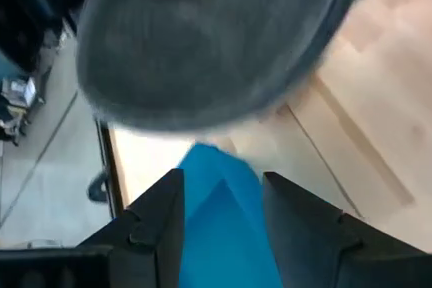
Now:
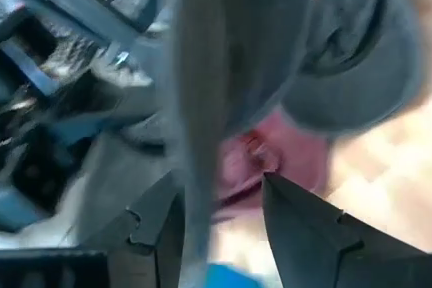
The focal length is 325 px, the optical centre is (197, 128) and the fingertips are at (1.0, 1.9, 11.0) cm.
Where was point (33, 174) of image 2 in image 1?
[2, 19]
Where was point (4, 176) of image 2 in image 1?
out of view
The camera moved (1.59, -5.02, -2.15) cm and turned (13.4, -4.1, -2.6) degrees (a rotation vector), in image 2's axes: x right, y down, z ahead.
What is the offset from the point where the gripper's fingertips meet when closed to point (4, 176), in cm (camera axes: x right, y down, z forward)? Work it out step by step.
In image 1: out of view, so can't triangulate
Depth by eye ≈ 21.2 cm
Right of the camera = (x - centre x) × depth / focal length = (4 - 197) × 21.2 / 325 = -12.6 cm
Down from the camera = (y - centre y) × depth / focal length = (176 - 128) × 21.2 / 325 = 3.1 cm
Offset = (right, down, depth) - fingertips = (-12.6, 3.1, 21.2) - (1.0, 1.9, 11.0) = (-13.6, 1.2, 10.2) cm
Between the fingers? no
